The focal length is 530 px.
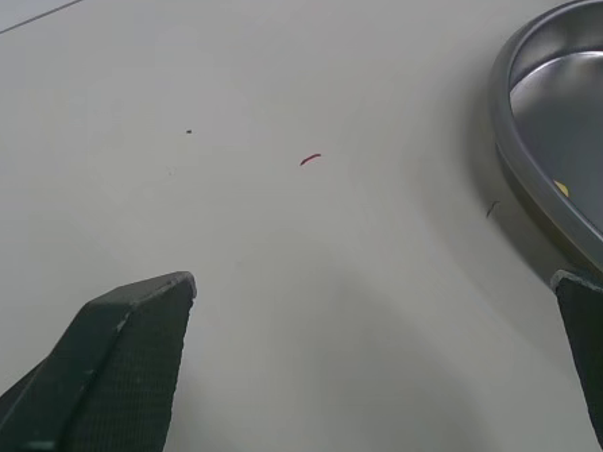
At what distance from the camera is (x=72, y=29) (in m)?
0.234

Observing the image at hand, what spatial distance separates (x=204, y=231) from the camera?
0.172 metres

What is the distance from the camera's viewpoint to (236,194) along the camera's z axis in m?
0.179

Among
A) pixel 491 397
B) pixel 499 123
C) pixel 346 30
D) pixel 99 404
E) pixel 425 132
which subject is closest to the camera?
pixel 99 404

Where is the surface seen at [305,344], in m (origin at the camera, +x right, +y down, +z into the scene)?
(0.001, 0.033, 0.148)

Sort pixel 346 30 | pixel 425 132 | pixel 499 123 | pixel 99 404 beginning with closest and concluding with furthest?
pixel 99 404 < pixel 499 123 < pixel 425 132 < pixel 346 30

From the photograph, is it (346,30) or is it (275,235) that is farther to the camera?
(346,30)

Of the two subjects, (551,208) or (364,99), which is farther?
(364,99)

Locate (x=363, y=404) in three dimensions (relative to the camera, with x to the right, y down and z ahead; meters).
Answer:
(0.016, 0.047, 0.137)

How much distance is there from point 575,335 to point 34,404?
8.2cm

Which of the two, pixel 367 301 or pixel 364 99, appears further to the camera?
pixel 364 99

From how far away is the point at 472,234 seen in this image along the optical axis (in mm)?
164

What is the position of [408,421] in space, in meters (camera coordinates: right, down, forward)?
(0.027, 0.050, 0.134)

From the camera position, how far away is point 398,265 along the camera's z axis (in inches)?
6.30

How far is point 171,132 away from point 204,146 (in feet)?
0.047

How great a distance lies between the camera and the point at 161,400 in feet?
0.272

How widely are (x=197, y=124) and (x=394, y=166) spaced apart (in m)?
0.074

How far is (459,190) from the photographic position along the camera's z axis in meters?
0.174

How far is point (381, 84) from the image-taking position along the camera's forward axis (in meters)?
0.204

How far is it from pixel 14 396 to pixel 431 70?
0.182 meters

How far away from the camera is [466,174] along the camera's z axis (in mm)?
177

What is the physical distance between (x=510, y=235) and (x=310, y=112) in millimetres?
84

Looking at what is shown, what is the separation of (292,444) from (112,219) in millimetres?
93
